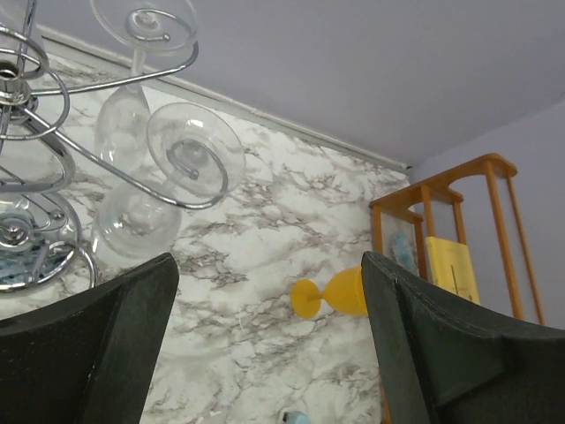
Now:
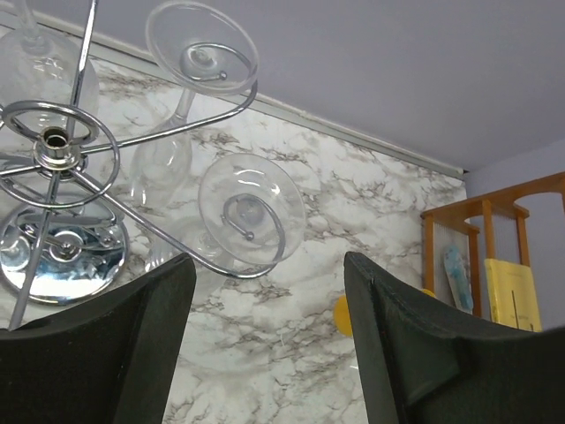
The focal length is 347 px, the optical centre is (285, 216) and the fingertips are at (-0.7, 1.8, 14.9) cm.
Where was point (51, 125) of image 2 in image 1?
[0, 58]
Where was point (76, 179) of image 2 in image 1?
[26, 121]
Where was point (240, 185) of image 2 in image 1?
[186, 132]
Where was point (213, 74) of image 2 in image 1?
[157, 35]
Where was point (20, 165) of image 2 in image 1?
out of view
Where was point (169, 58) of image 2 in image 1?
[115, 23]
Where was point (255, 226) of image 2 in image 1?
[200, 167]
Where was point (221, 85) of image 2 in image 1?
[164, 46]
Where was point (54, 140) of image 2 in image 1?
[5, 74]
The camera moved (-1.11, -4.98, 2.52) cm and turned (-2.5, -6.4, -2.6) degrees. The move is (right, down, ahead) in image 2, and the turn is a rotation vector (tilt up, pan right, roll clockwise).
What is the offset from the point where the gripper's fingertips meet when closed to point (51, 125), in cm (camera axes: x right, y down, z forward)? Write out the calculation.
In image 1: (0, 58)
Lens distortion: small
With the camera's turn undone = (0, 58) rotated by (2.5, 6.4, 2.6) degrees = (62, 41)
Disparity in y = 41 − 125 = -84 px
Pixels from centre = 41 − 216 = -175 px
Depth = (focal length × move down − pixels from centre × move ahead) / disparity = (347 × (-4.98) − (-175) × 2.52) / (-84) = (-1728.06 − (-441)) / (-84) = -1287.06 / (-84) = 15.3 cm
Right of the camera = (x − centre x) × depth / focal length = (51 − 285) × 15.3 / 347 = -10.3 cm
Down from the camera = (y − centre y) × depth / focal length = (125 − 216) × 15.3 / 347 = -4.0 cm
Offset = (right, down, depth) − fingertips = (-10.3, -4.0, 15.3) − (-0.7, 1.8, 14.9) = (-9.6, -5.8, 0.4) cm
Is that point where the fingertips would close? no
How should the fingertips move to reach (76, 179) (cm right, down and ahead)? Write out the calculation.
In image 1: (26, 121)
Lens distortion: small
With the camera's turn undone = (26, 121) rotated by (2.5, 6.4, 2.6) degrees = (84, 102)
Disparity in y = 102 − 179 = -77 px
Pixels from centre = 102 − 216 = -114 px
Depth = (focal length × move down − pixels from centre × move ahead) / disparity = (347 × (-4.98) − (-114) × 2.52) / (-77) = (-1728.06 − (-287.28)) / (-77) = -1440.78 / (-77) = 18.7 cm
Right of the camera = (x − centre x) × depth / focal length = (76 − 285) × 18.7 / 347 = -11.3 cm
Down from the camera = (y − centre y) × depth / focal length = (179 − 216) × 18.7 / 347 = -2.0 cm
Offset = (right, down, depth) − fingertips = (-11.3, -2.0, 18.7) − (-0.7, 1.8, 14.9) = (-10.6, -3.8, 3.8) cm
Is that point where the fingertips would close? no
